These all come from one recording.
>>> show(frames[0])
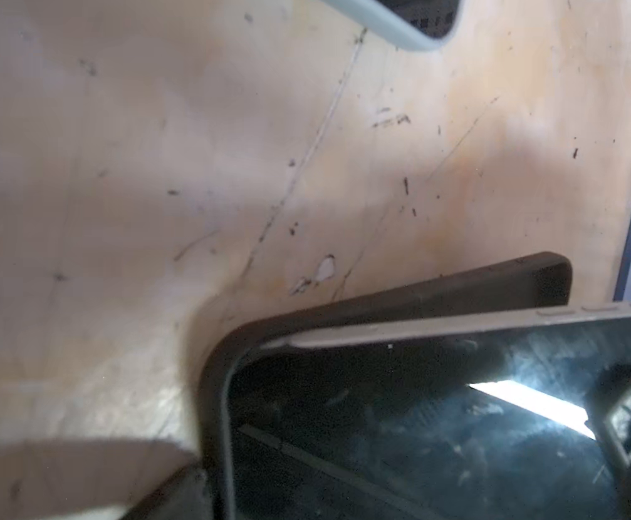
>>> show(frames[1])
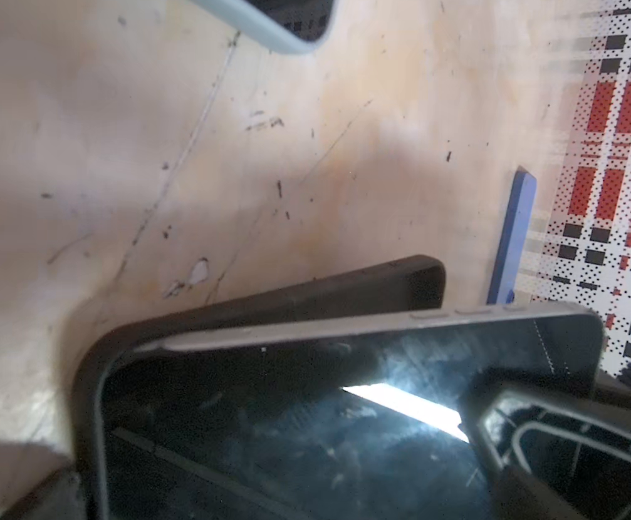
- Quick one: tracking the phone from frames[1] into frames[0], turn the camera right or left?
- right
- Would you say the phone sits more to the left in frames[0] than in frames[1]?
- no
